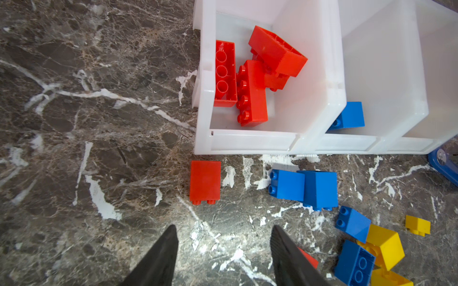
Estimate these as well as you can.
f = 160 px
Q: With y pointing up, when moving the mouse from the blue lego near <353, 268> to the red lego near <205, 170>, is the vertical offset negative or positive?
A) negative
B) positive
A: B
Q: Switching this landscape shot to portrait by rotating it 90 degrees to the right, is the blue lego near <353, 268> below or above the red lego near <205, 170>?
A) above
B) below
A: B
Q: If the photo is rotated 90 degrees clockwise, which ends up farther left: the blue lego near <353, 268> or the red lego near <205, 170>?
A) the red lego
B) the blue lego
A: B
Q: From the camera's viewpoint, would 'go right of the red lego near <205, 170>' be a good hint for finding the blue lego near <353, 268>?
A) no
B) yes
A: B
